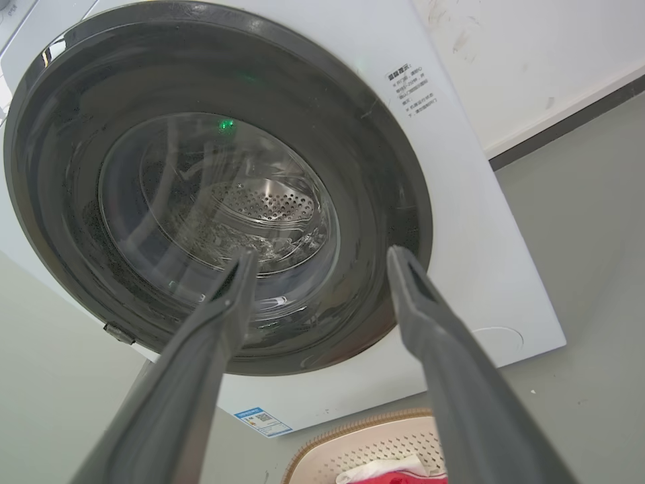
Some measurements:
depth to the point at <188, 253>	49.8 centimetres.
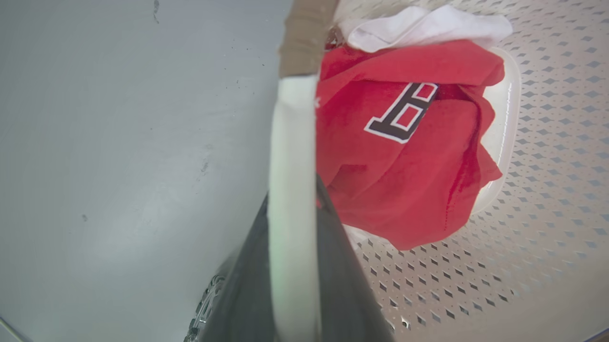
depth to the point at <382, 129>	15.4 centimetres.
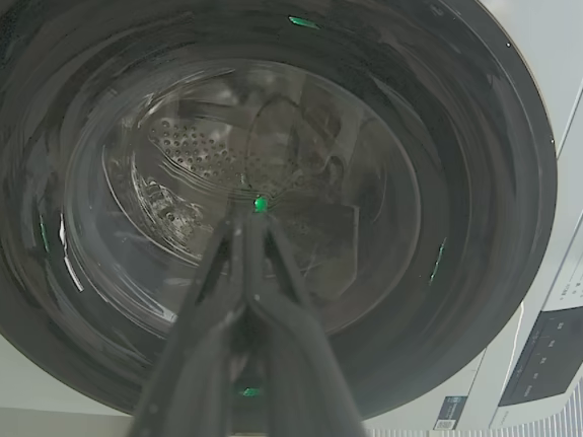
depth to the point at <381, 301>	47.2 centimetres.
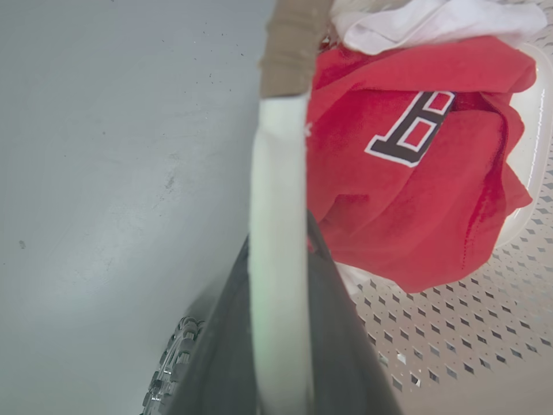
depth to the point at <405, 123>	15.8 centimetres.
